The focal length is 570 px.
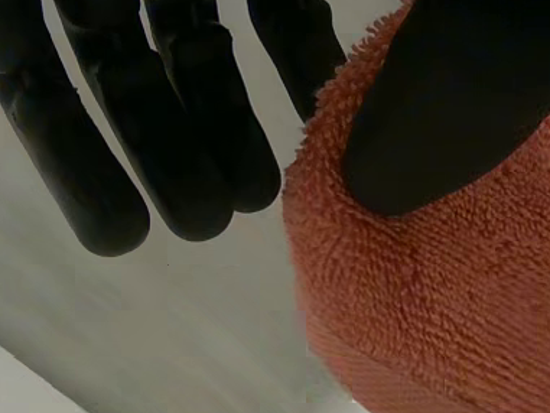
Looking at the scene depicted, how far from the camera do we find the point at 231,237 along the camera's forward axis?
0.595 meters

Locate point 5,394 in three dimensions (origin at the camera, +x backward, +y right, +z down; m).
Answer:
(-0.499, -0.247, 0.172)

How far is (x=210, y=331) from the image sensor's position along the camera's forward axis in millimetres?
600

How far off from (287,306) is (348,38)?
289 millimetres

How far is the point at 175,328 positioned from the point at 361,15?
1.245 ft

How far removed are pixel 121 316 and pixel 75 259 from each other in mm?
76

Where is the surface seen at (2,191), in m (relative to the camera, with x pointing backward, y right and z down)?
(-0.554, -0.270, -0.015)

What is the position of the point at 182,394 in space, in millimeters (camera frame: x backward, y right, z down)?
(-601, -100, 205)

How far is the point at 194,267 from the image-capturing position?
59.1 cm

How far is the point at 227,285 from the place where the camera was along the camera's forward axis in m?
0.599

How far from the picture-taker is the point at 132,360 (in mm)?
589

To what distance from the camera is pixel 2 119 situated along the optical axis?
0.548 metres

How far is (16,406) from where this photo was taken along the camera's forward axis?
497 millimetres

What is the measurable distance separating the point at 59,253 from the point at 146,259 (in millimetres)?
87

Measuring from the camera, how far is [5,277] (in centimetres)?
56.1

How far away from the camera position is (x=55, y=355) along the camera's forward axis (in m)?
0.574

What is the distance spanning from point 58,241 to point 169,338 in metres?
0.152
